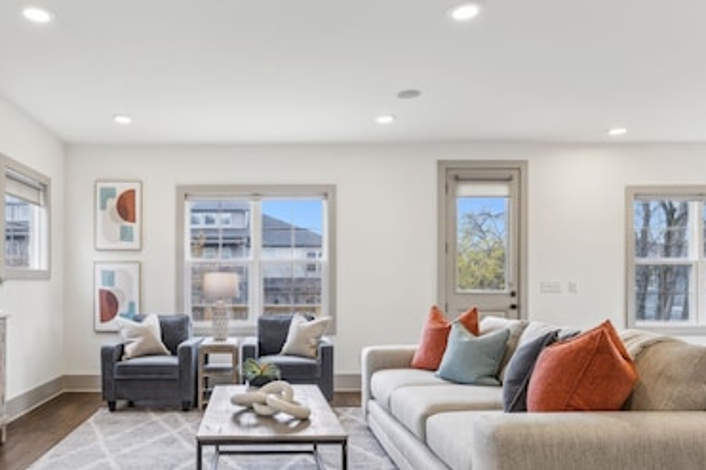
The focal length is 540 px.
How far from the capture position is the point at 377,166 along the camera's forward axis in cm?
590

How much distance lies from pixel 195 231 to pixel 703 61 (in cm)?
435

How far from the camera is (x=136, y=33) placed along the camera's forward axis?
308 cm

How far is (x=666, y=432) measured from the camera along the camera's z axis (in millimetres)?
1948

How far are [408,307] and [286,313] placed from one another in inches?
50.4

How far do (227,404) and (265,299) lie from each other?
289 centimetres

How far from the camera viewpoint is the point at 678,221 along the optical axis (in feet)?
21.3

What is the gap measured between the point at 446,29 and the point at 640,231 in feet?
13.4

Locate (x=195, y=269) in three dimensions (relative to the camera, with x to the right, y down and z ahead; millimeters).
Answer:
(-1700, 368, 5546)

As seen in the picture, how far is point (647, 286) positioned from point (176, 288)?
16.5 feet

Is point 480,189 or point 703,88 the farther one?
point 480,189

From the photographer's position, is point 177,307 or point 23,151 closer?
point 23,151

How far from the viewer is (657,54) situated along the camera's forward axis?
13.0 feet

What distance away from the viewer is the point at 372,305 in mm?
5759

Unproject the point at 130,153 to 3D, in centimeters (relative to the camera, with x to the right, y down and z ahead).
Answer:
(-236, -86, 546)

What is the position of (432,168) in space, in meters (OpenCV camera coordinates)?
(0.78, -0.68, 6.00)

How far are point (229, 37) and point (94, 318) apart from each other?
3.46 meters

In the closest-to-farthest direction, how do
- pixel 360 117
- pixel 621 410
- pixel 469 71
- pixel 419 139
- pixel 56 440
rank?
pixel 621 410
pixel 56 440
pixel 469 71
pixel 360 117
pixel 419 139

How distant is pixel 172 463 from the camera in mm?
3037

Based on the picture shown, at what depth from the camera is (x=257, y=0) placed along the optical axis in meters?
2.86

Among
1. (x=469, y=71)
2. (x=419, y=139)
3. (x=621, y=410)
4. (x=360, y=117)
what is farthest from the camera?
(x=419, y=139)

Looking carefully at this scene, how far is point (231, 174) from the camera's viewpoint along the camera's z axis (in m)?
5.62
